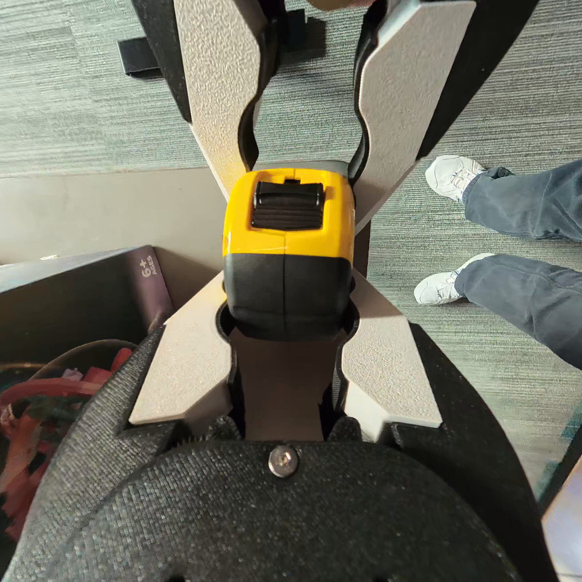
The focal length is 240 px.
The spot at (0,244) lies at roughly 19.1 cm from the camera.
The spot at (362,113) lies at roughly 8.2 cm from the camera.
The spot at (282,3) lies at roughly 8.0 cm from the camera.
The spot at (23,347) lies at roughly 10.0 cm from the camera.
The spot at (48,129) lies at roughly 86.4 cm from the camera.
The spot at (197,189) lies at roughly 15.9 cm from the camera.
